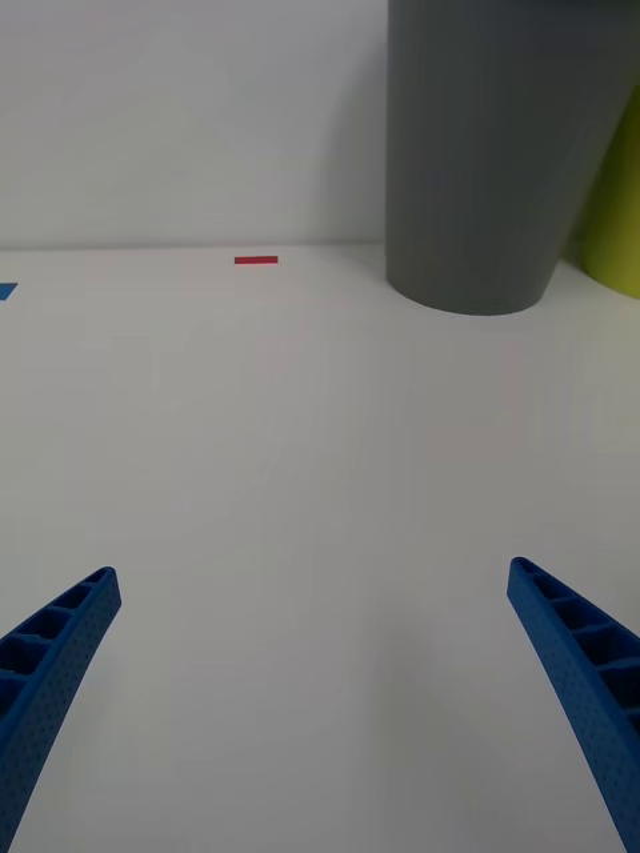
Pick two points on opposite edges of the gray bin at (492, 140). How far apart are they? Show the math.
Actual size: about 16.8 cm
Edge pixels: (387, 154), (601, 157)
Apparent size = sqrt((601 - 387)^2 + (157 - 154)^2) = 214 px
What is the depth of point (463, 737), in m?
0.196
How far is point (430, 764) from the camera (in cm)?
18.9
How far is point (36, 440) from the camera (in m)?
0.331
